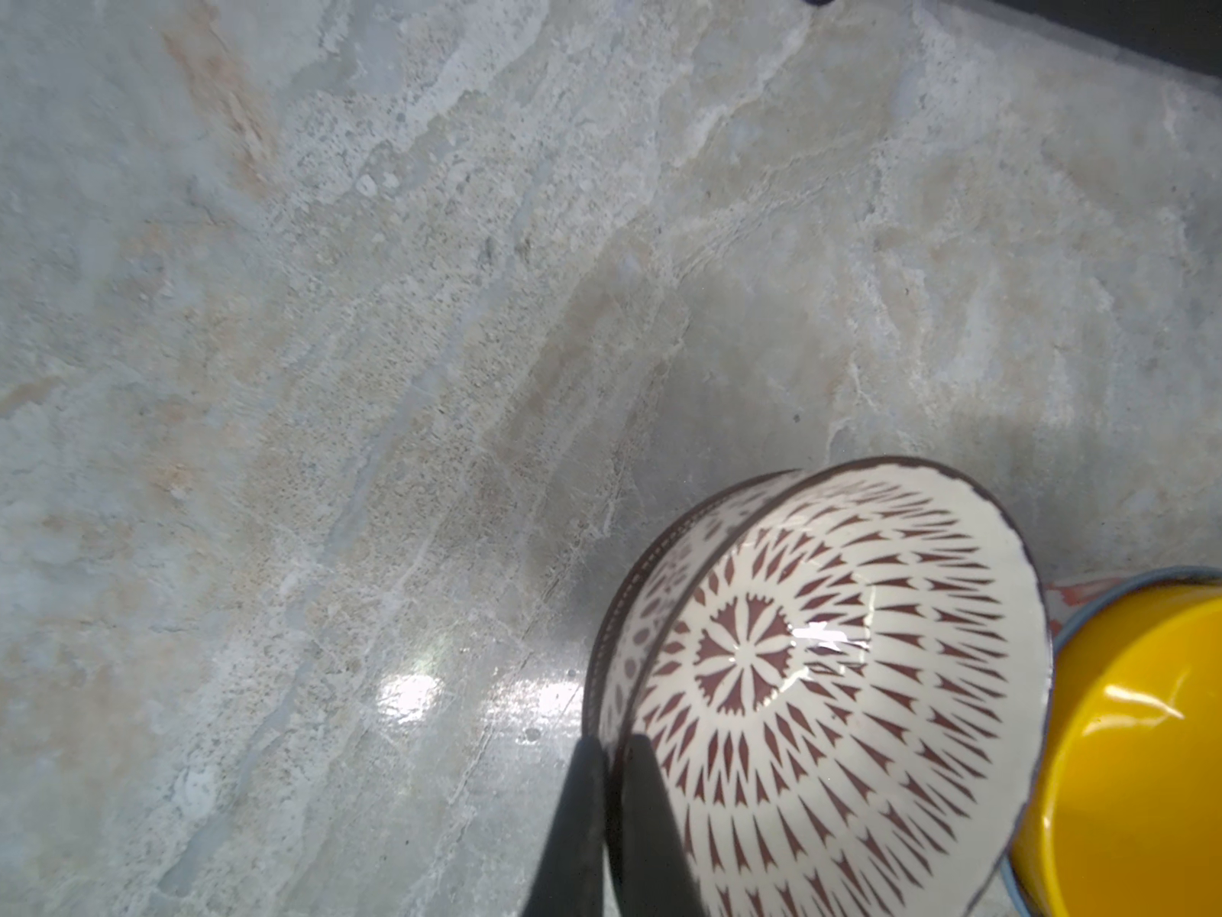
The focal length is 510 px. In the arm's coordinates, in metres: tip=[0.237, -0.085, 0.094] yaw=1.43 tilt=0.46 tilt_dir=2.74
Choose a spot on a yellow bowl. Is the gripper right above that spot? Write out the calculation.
Yellow bowl: at (1197, 755)
Going straight down, the gripper lands at: (573, 618)
Error right in the image ≈ 0.199 m
Error up in the image ≈ -0.036 m
Image right, in the arm's axes = (cos(yaw), sin(yaw)) = (cos(1.43), sin(1.43)) = (0.140, 0.990)
Image up, in the arm's axes = (-sin(yaw), cos(yaw)) = (-0.990, 0.140)
Move = error right * image right + error up * image up = 0.199 * (0.140, 0.990) + (-0.036) * (-0.990, 0.140) = (0.064, 0.192) m
Goal = tip + move = (0.237, -0.085) + (0.064, 0.192) = (0.301, 0.107) m
Length of the move = sqrt(0.064^2 + 0.192^2) = 0.202 m
Lined up (within 0.02 m)? 0.202 >= 0.02, so no
